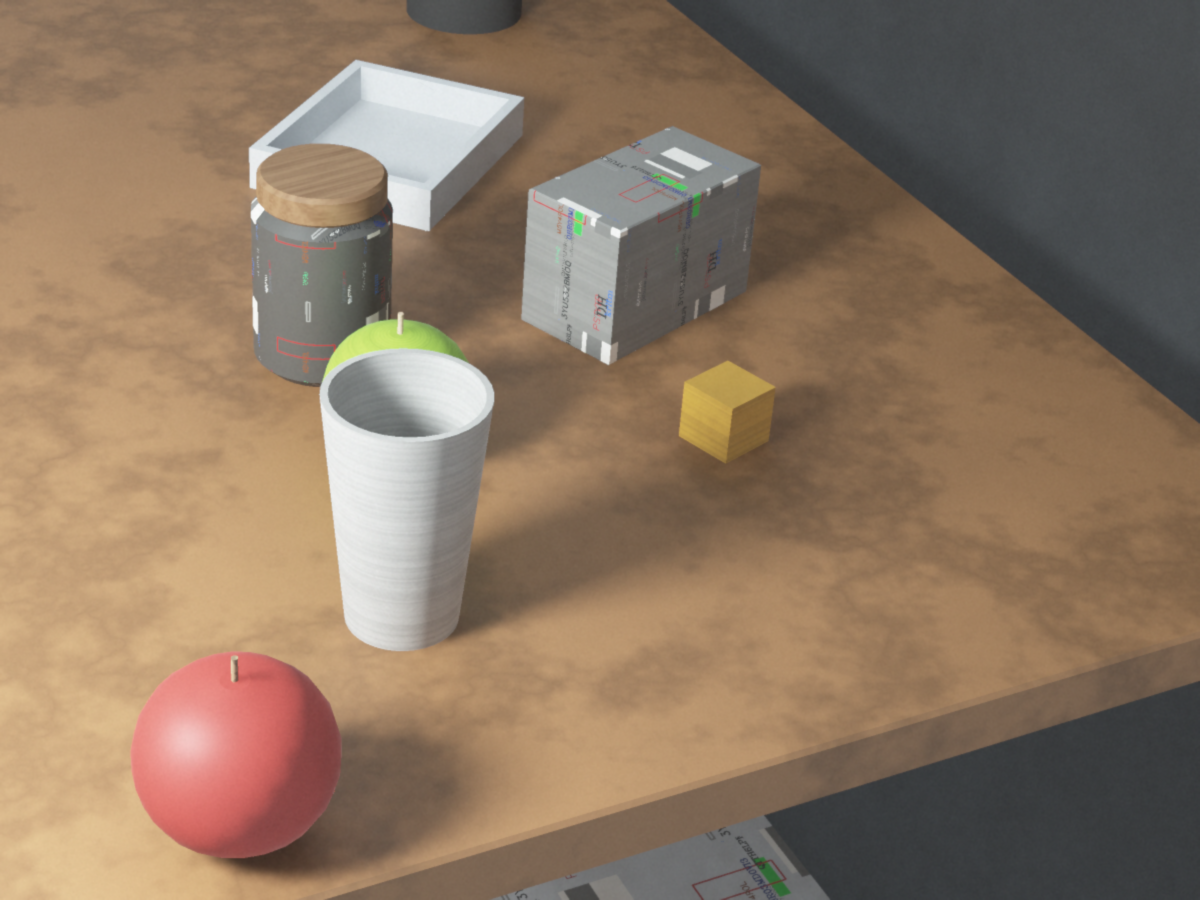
How far is the jar at (318, 255) from the cup at (404, 489)?
A: 5 centimeters
B: 21 centimeters
C: 3 centimeters
D: 10 centimeters
B
is the jar at (318, 255) behind the cup at (404, 489) depth-wise
A: Yes
B: No
A
For this image, determine the depth of point (377, 195).
A: 67 centimeters
B: 242 centimeters
C: 103 centimeters
D: 158 centimeters
C
The block at (726, 411) vs point (275, 667): is the first one nearer the camera?
A: No
B: Yes
A
How far is the box at (638, 242) away from the block at (726, 411)?
A: 18 centimeters
B: 6 centimeters
C: 11 centimeters
D: 4 centimeters
C
Depth of the box at (638, 242) from the viewer?
A: 108 centimeters
B: 49 centimeters
A
When you look at this photo, can you tell me which of the two, point (500, 160) or point (316, 303), is positioned farther away from the camera that took it?
A: point (316, 303)
B: point (500, 160)
B
